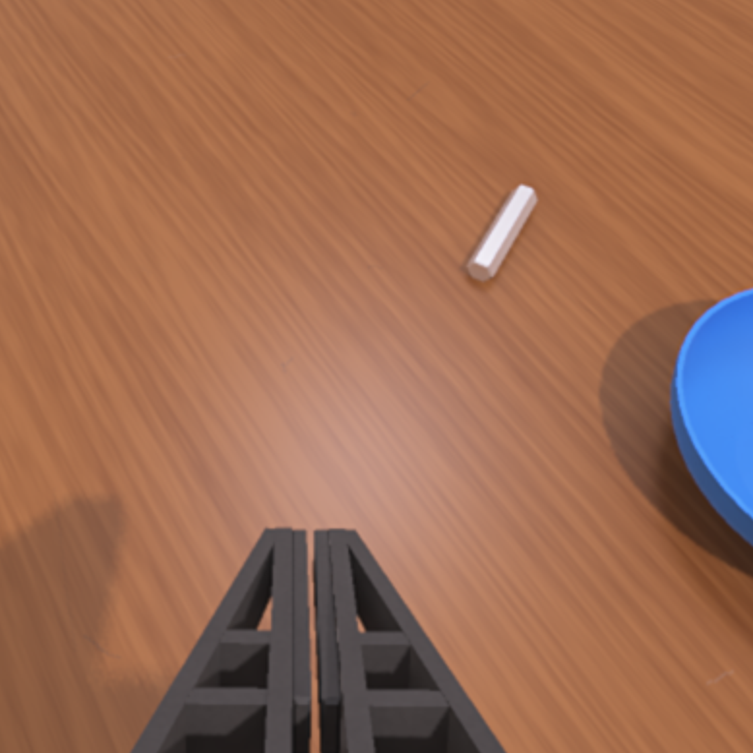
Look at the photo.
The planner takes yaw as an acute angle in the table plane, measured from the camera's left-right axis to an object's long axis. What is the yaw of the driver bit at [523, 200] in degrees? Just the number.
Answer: 63
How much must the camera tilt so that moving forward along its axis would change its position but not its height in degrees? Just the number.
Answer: 54
